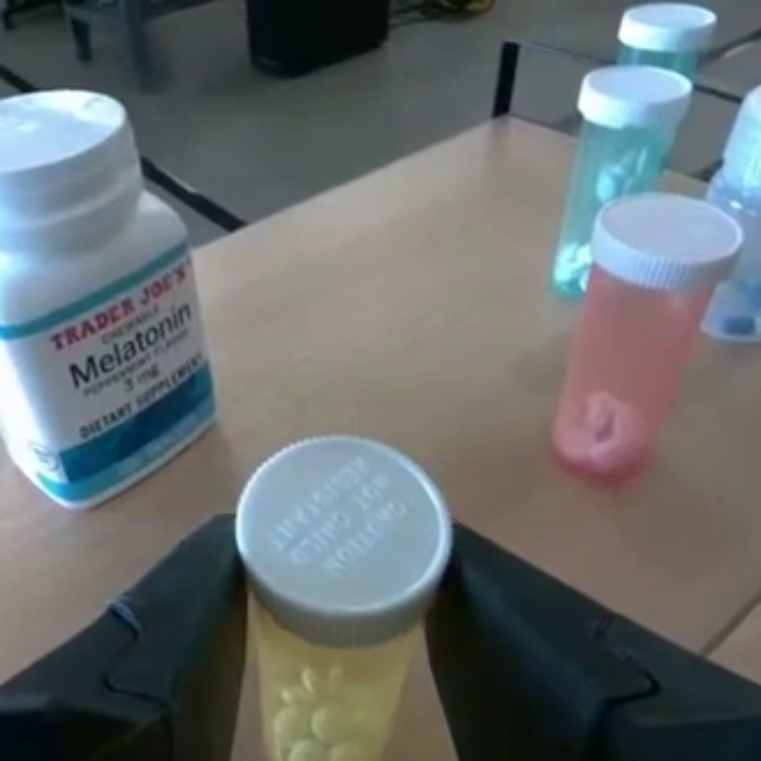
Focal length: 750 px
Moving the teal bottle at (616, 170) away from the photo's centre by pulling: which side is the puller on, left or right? right
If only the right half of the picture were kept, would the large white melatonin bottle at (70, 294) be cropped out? yes
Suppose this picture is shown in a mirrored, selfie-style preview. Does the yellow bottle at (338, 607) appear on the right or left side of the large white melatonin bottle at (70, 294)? left
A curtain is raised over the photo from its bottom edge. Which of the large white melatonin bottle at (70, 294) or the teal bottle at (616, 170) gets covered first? the large white melatonin bottle
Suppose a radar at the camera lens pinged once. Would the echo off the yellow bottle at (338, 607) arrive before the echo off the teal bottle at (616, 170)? yes
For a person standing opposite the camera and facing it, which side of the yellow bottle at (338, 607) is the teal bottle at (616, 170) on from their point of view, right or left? left
